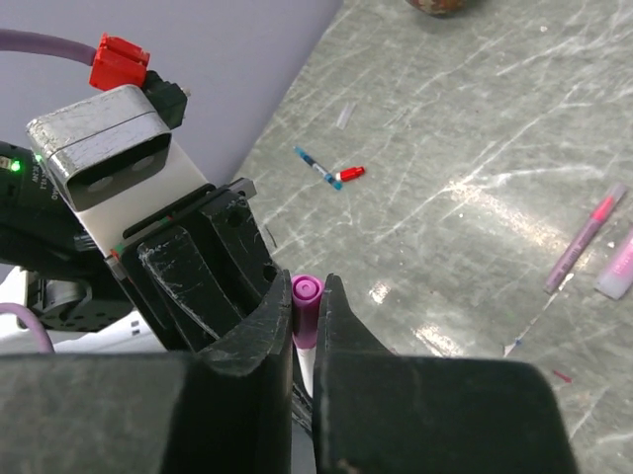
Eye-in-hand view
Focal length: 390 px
To push the red cap located at (357, 172) closer to the purple pen located at (616, 193), which way in the camera image should the gripper shove it, left or right?
Right.
If we keep only the pixel columns to the right of the red cap located at (357, 172)'s center, is the pink pen located at (614, 280)'s center kept?
Yes.
If the purple pen located at (616, 193) swapped spots with whatever lies at the centre of the frame, would the centre item head right or left?
Right.
Suppose a depth sensor's output is colored so far things are bright and near things are dark. Which of the pink pen located at (614, 280) or the red cap located at (357, 172) shows up brighter?
The red cap.
